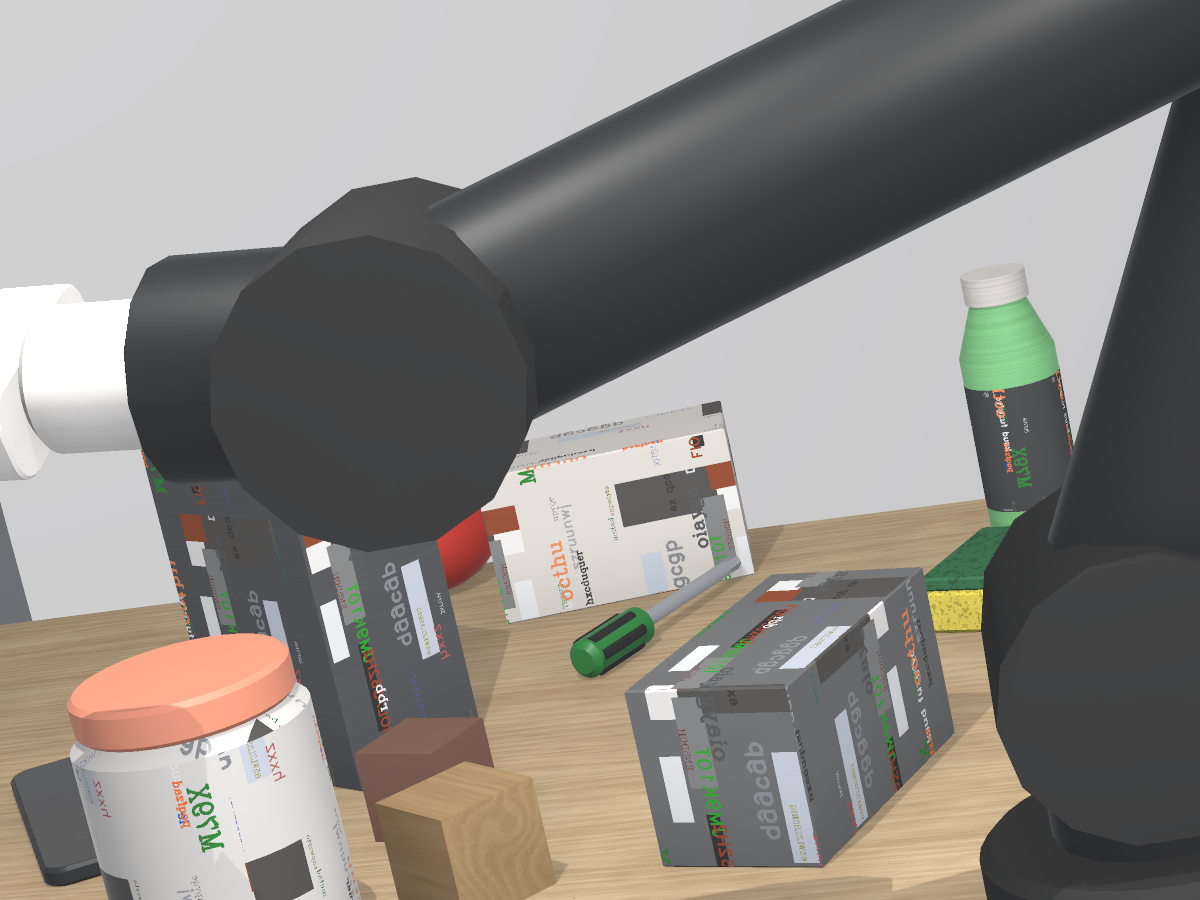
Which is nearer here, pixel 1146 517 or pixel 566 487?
pixel 1146 517

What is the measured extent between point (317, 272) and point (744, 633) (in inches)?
13.63

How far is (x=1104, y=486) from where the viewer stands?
91.7cm

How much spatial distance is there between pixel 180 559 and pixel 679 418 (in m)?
0.283

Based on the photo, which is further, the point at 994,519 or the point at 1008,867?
the point at 994,519

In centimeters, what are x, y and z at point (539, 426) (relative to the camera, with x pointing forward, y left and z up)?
(410.1, 8.2, 3.2)

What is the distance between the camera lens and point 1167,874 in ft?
3.027

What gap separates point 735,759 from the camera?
1.082 m

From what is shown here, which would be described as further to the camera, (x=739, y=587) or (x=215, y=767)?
(x=739, y=587)

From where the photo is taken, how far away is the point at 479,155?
4014mm

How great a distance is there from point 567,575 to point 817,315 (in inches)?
108.16

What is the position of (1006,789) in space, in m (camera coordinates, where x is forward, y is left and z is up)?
(1.114, -0.150, -0.125)

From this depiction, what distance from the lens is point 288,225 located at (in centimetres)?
396.8

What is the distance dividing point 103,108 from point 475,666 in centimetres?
260.1

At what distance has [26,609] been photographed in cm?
288.2

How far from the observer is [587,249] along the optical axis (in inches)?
33.66

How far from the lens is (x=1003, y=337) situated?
1.388m
